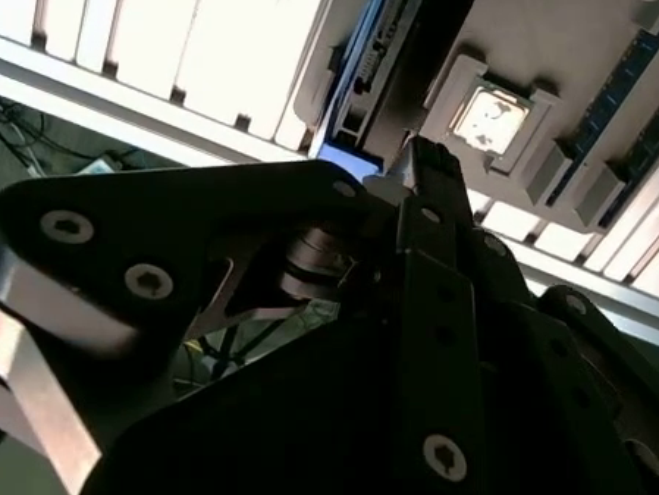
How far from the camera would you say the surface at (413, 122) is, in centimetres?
Approximately 17.6 cm

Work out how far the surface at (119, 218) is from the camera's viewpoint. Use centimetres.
Approximately 8.3 cm

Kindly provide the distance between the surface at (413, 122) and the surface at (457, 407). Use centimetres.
Approximately 11.9 cm

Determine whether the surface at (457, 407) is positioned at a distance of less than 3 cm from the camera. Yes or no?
No

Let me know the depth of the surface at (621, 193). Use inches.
Approximately 12.6 in

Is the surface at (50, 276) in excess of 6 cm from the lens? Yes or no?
Yes

